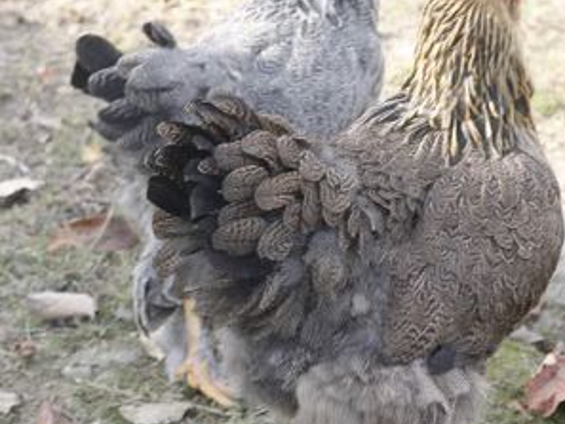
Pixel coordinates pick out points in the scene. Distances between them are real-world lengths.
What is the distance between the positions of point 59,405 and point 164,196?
4.32 ft

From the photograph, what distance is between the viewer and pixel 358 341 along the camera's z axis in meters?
3.59

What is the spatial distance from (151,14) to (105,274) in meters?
1.72

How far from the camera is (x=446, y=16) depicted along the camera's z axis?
4.02m

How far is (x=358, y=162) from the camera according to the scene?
12.1 ft

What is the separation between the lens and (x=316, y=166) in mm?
3472

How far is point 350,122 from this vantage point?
4.68 meters

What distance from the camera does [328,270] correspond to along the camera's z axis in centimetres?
348

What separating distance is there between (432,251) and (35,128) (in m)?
2.69

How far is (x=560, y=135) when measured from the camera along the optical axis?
5507 mm

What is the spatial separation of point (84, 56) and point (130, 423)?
1090mm

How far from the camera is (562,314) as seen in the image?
15.1 feet

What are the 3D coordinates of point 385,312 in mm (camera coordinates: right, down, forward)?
(248, 244, 3593)

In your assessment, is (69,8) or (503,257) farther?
(69,8)

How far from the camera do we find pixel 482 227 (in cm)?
369

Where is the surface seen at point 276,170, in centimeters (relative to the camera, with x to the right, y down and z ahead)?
(-1, -10, 342)

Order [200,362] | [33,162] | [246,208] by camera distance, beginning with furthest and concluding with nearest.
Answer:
[33,162] > [200,362] > [246,208]

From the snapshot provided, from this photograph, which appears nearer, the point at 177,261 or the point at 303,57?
the point at 177,261

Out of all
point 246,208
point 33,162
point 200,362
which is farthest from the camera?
point 33,162

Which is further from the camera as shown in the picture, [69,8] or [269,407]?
[69,8]

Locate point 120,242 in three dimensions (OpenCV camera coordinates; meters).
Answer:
(-0.57, 0.11, 5.25)

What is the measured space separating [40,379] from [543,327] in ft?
5.13

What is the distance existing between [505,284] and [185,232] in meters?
0.82
